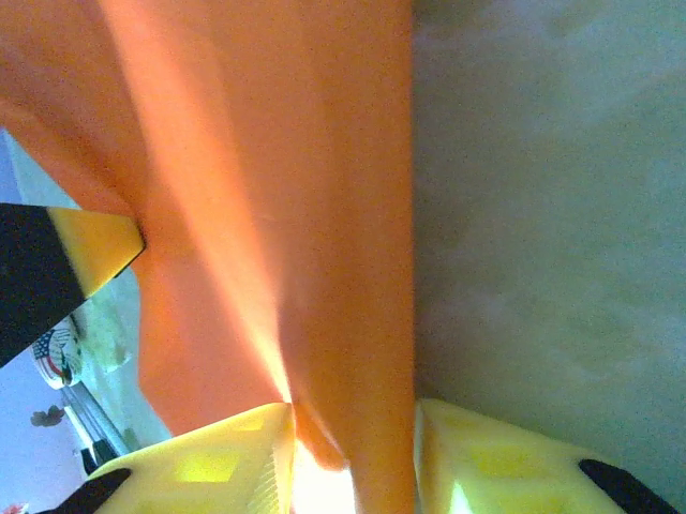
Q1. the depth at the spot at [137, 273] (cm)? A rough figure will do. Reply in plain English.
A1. As far as I can tell, the spot at [137, 273] is 19 centimeters from the camera.

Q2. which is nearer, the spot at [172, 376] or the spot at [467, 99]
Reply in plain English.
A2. Checking the spot at [172, 376] against the spot at [467, 99], the one with less depth is the spot at [467, 99].

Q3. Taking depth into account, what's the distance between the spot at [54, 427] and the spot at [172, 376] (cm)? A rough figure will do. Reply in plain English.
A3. A straight line from the spot at [54, 427] to the spot at [172, 376] would be 57 centimeters long.

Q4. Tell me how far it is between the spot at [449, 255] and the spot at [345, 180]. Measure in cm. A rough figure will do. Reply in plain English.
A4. A straight line from the spot at [449, 255] to the spot at [345, 180] would be 3 centimeters long.

